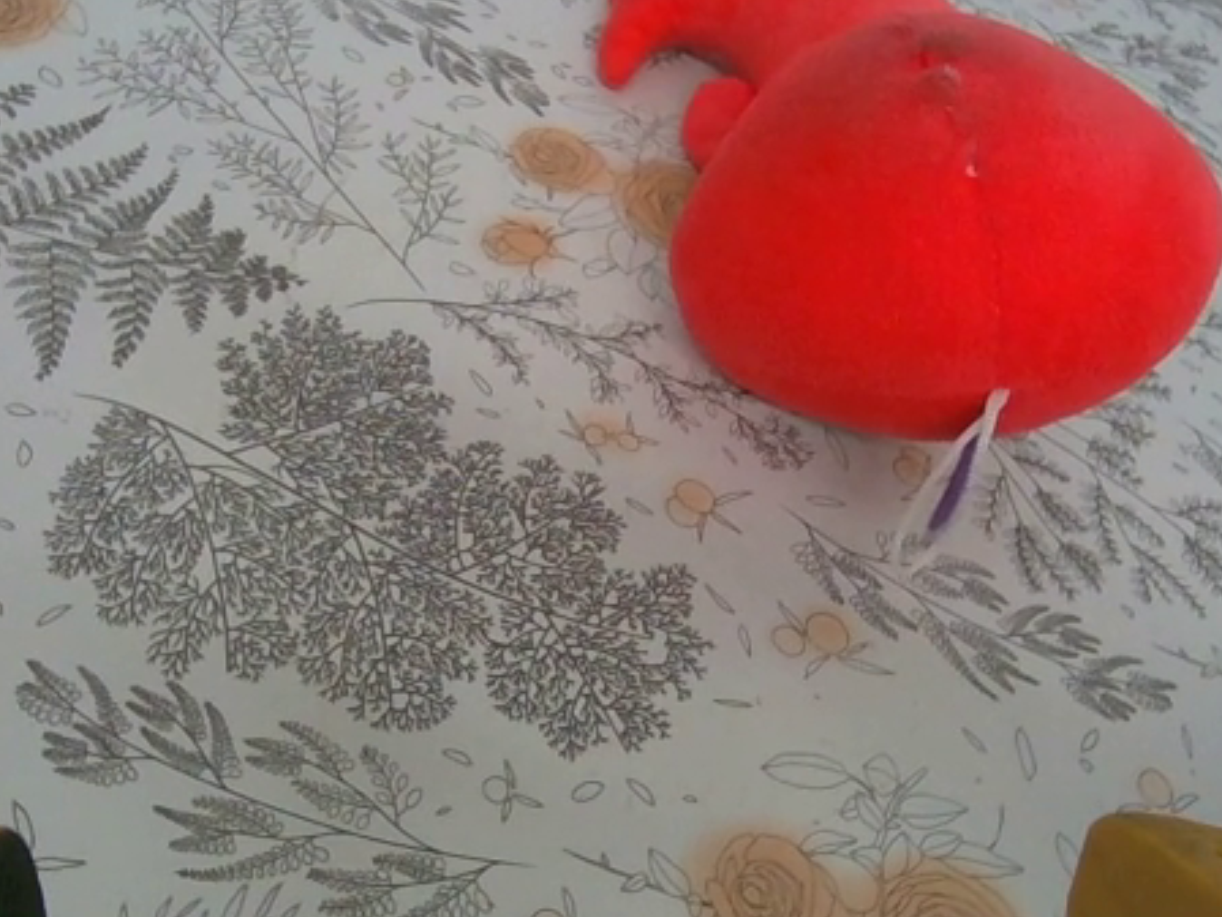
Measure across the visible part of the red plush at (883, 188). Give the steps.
Real size ≈ 9.9 cm
Edge pixels: (775, 400), (971, 18)
Size in the image = √((971 − 775)² + (400 − 18)²) = 429 px
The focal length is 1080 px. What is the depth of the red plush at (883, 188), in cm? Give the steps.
Depth = focal length × real size ÷ size in the image = 1080 × 9.9 ÷ 429 = 24.9 cm
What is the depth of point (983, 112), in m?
0.23
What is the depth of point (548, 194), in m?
0.33
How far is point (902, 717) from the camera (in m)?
0.26
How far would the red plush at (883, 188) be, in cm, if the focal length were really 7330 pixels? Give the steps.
Depth = focal length × real size ÷ size in the image = 7330 × 9.9 ÷ 429 = 169.2 cm
